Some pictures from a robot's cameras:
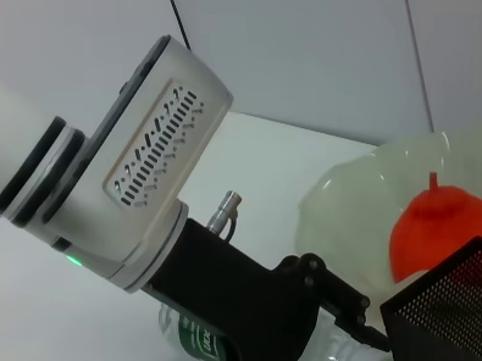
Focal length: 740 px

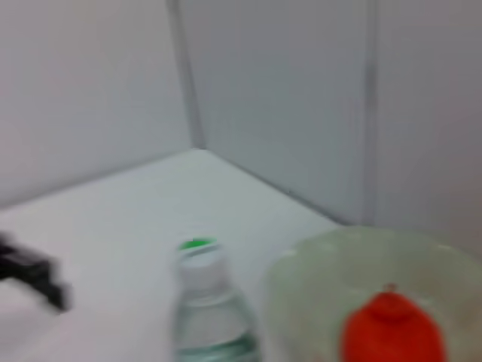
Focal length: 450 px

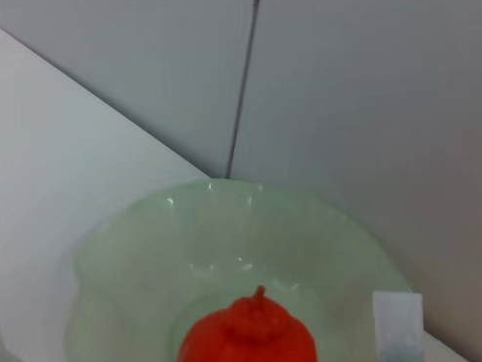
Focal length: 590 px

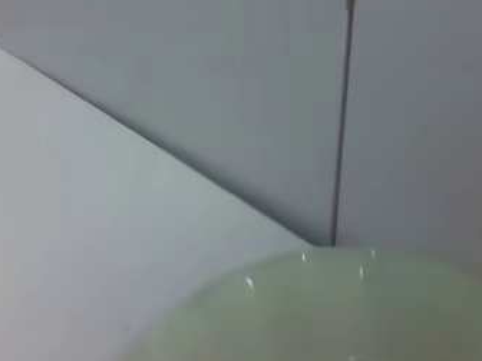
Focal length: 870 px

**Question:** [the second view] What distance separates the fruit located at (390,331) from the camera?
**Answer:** Around 0.364 m

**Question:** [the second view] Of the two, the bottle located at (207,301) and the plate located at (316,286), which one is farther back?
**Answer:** The plate

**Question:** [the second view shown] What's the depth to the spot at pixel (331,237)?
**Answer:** Around 0.490 m

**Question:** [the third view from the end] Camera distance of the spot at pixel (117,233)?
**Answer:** Around 0.617 m

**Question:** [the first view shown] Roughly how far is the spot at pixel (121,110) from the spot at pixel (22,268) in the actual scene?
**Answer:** Around 0.460 m

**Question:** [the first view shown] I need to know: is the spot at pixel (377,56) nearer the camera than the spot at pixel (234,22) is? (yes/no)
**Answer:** Yes

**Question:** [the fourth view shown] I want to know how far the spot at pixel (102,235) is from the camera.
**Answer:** Around 0.568 m

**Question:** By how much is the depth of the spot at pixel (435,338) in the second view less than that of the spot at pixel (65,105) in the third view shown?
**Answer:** 0.210 m

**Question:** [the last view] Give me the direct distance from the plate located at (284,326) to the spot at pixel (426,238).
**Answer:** Around 0.095 m

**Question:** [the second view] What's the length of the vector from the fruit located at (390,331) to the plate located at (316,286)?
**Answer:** Around 0.115 m

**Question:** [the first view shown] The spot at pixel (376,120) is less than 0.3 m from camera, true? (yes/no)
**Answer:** No

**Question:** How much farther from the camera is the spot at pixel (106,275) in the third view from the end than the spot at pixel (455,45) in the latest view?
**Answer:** 0.128 m

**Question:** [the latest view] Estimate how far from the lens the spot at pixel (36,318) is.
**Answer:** Around 0.511 m

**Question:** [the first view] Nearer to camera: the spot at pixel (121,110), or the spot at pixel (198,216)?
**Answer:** The spot at pixel (121,110)

